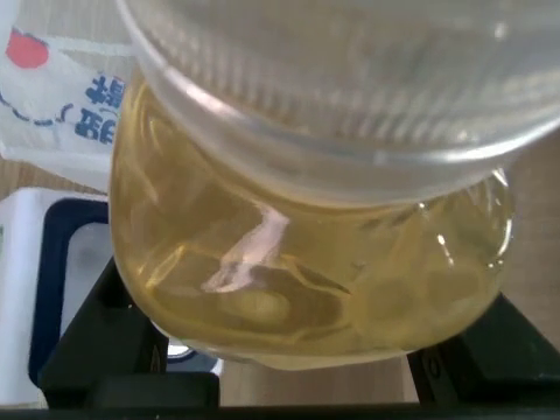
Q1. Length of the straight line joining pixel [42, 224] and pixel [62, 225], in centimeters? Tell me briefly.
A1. Straight-line distance, pixel [42, 224] to pixel [62, 225]: 0.8 cm.

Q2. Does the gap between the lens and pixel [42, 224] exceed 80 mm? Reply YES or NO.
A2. YES

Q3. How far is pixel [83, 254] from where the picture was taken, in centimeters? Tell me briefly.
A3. Pixel [83, 254] has a depth from the camera of 17.0 cm.

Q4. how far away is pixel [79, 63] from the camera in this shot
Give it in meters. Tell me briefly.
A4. Along the camera's viewing axis, pixel [79, 63] is 0.243 m out.

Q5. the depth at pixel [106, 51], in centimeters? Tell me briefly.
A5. Pixel [106, 51] appears at a camera distance of 26.1 cm.

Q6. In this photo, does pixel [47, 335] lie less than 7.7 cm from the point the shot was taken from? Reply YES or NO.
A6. NO

